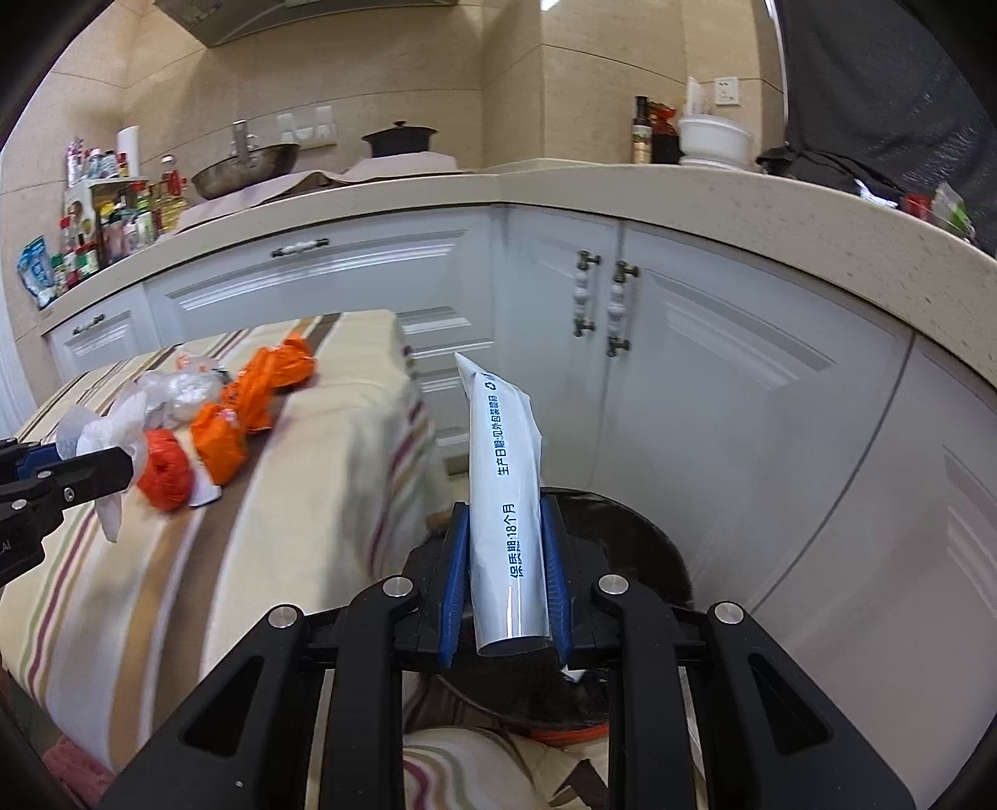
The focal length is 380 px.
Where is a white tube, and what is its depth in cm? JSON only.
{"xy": [506, 555], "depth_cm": 9.7}
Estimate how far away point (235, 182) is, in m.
0.612
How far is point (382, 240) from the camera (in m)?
0.667
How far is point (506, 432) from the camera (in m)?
0.129
